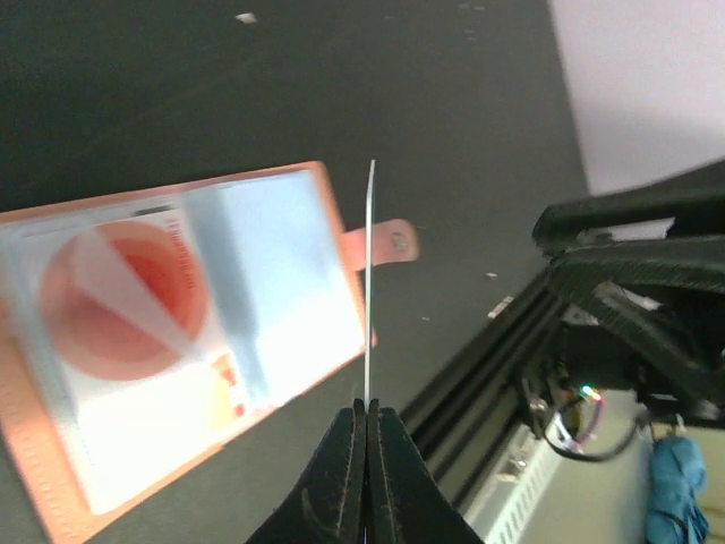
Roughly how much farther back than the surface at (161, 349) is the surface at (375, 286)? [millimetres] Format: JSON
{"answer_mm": 101}
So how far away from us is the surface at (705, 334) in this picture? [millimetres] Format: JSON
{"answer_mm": 149}
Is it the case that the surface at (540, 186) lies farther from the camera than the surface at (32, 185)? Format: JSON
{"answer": true}
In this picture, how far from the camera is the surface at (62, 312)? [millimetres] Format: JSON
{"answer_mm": 136}
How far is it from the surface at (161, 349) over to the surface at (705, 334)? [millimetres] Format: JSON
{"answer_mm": 188}
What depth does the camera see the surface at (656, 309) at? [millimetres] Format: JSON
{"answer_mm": 154}
